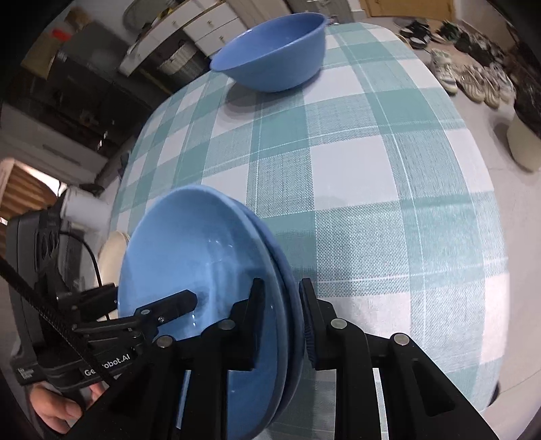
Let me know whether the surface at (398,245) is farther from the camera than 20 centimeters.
No

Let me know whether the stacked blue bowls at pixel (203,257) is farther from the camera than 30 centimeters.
No

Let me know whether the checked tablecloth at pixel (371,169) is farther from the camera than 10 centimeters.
Yes

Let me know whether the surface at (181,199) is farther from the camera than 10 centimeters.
Yes

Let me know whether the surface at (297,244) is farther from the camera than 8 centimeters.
Yes

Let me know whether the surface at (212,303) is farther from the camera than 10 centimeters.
Yes

